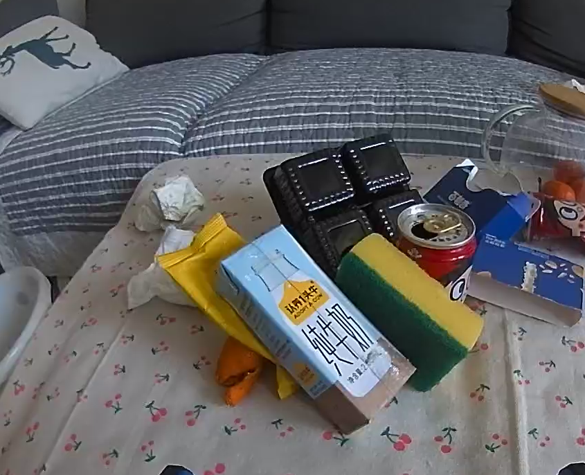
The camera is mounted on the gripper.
### Let me know the depth of the spot at (356, 77).
665 millimeters

### Report the point-to-point distance between the spot at (520, 337) and the spot at (565, 64).
863 millimeters

### How far is the spot at (542, 43) away from the spot at (356, 77)?
532 millimeters

### Compute the depth of the spot at (446, 324) in camera coordinates.
215 millimeters

### How far is the spot at (565, 64) from where the picture was taken?
800 millimeters

### How far apart, point to point, are the spot at (446, 324) and the spot at (403, 410)?
65 millimeters

### Need depth of the spot at (542, 43) from the camera.
820 millimeters

